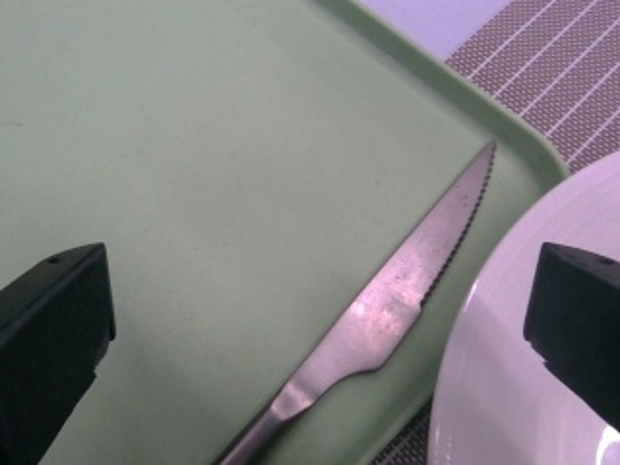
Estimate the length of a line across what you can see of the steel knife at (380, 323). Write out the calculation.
Physical span ≈ 2.0 cm
Opposite edges: (354, 302), (400, 340)
Span in the image = √((400 - 354)² + (340 - 302)²) = 60 px
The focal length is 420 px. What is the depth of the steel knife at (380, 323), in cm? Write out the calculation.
Depth = focal length × physical span / span in the image = 420 × 2.0 / 60 = 14.0 cm
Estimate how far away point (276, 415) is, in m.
0.143
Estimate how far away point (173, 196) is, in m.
0.169
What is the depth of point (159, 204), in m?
0.169
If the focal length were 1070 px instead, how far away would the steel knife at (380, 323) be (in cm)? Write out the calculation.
Depth = focal length × physical span / span in the image = 1070 × 2.0 / 60 = 35.7 cm
